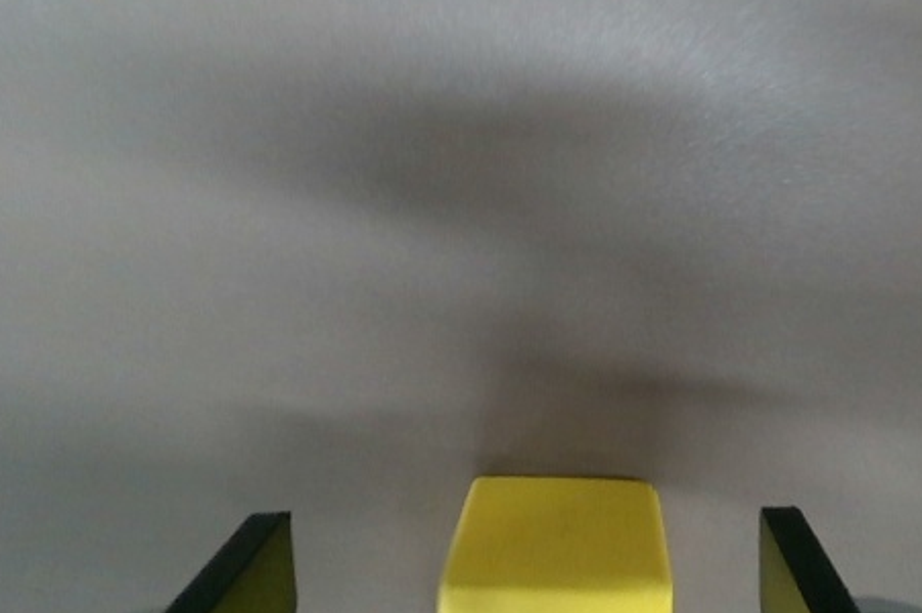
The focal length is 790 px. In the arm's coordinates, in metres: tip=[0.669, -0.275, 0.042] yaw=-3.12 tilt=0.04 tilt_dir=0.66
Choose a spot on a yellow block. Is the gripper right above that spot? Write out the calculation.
Yellow block: pixel (557, 581)
Going straight down, the gripper lands at: (542, 438)
Error right in the picture ~ 0.006 m
Error up in the picture ~ -0.012 m
Picture right, in the arm's axes = (cos(yaw), sin(yaw)) = (cos(-3.12), sin(-3.12)) = (-1.000, -0.022)
Picture up, in the arm's axes = (-sin(yaw), cos(yaw)) = (0.022, -1.000)
Move = error right * picture right + error up * picture up = 0.006 * (-1.000, -0.022) + (-0.012) * (0.022, -1.000) = (-0.006, 0.012) m
Goal = tip + move = (0.669, -0.275) + (-0.006, 0.012) = (0.663, -0.263) m
Distance to move = sqrt((-0.006)**2 + 0.012**2) = 0.013 m
Lined up (within 0.02 m)? 0.013 < 0.02, so yes
